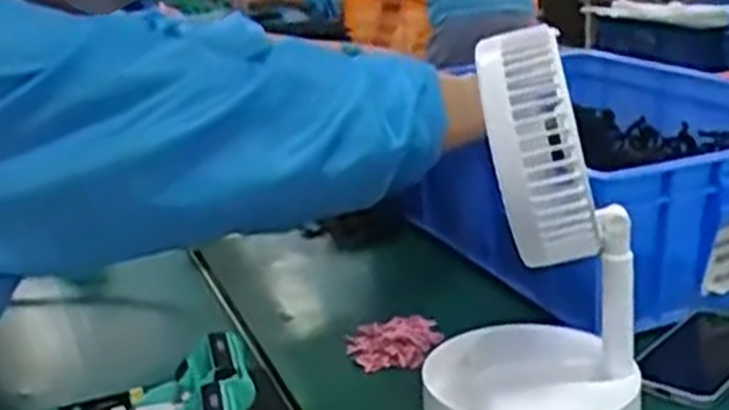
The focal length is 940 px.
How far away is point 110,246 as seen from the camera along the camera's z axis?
0.708m

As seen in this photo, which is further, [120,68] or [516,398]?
[516,398]

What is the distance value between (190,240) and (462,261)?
1.074ft

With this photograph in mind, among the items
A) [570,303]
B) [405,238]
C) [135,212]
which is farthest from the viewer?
[405,238]

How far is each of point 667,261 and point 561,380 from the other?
142mm

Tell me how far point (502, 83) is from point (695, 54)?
140.4cm

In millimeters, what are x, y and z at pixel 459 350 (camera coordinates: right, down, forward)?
(75, 115, 745)

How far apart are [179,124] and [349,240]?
46.5 cm

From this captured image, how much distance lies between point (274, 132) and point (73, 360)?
63.9 centimetres

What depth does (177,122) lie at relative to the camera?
2.058 feet

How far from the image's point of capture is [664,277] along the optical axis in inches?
30.25

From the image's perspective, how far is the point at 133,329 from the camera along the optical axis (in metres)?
1.146

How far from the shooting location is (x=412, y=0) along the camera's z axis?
234.9 cm

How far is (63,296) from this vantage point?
39.98 inches

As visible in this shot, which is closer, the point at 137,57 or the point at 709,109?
the point at 137,57

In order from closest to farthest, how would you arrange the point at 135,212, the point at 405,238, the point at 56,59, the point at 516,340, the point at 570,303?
the point at 56,59
the point at 135,212
the point at 516,340
the point at 570,303
the point at 405,238

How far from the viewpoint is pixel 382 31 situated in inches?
99.47

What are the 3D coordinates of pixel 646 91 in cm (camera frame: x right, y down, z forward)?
(32.4, -13.0, 109.2)

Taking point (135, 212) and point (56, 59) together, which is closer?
point (56, 59)

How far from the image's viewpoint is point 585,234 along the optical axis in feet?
1.919

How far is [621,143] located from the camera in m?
1.087

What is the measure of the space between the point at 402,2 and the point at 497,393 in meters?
1.793

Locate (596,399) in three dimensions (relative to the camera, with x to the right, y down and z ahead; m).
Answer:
(0.166, 0.140, 0.676)
